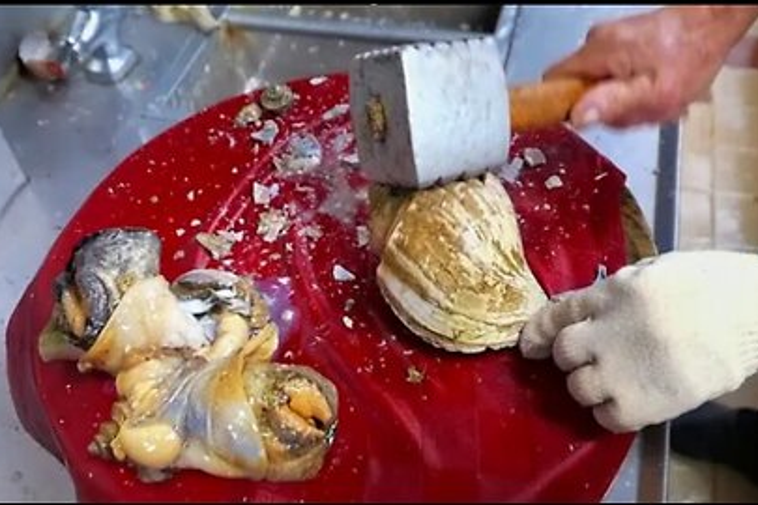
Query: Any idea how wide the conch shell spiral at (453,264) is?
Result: 10.0 centimeters
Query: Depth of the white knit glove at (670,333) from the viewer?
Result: 100.5 centimeters
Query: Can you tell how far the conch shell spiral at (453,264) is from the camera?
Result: 105.7 centimeters
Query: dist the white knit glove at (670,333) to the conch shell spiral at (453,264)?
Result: 15.0 centimeters
